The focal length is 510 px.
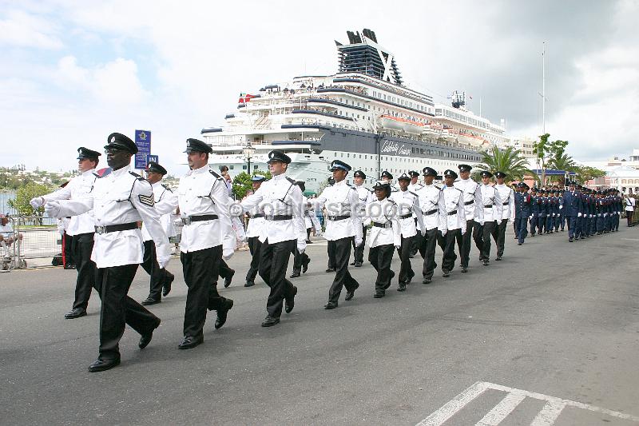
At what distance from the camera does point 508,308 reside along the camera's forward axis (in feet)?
23.6

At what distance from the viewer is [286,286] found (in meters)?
6.67

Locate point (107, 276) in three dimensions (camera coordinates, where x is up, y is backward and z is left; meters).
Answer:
(-0.61, -4.97, 2.05)

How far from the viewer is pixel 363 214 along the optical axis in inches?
320

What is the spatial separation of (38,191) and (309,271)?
97.5 feet

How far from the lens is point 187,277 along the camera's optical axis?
5.59 meters

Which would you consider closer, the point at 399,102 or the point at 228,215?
the point at 228,215

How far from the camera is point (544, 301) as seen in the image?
7.69 m

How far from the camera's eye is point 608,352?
5.25 metres

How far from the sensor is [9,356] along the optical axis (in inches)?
200

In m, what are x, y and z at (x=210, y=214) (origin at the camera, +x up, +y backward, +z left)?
(-0.02, -5.69, 1.21)

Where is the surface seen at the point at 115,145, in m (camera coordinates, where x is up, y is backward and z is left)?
(0.67, -5.11, 2.03)

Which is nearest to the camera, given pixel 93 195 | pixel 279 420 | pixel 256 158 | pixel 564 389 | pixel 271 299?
pixel 279 420

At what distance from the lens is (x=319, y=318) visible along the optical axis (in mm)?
6691

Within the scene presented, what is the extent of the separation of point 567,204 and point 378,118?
35600mm

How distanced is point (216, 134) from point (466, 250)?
37168 mm

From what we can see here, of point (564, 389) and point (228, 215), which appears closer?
point (564, 389)

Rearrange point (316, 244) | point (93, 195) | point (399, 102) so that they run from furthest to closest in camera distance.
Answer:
point (399, 102) > point (316, 244) > point (93, 195)

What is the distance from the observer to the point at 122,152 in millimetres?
5180

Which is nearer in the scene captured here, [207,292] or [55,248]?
[207,292]

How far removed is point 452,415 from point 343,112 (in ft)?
151

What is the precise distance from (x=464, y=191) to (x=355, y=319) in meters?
6.02

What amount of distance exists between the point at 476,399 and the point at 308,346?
1.94 metres
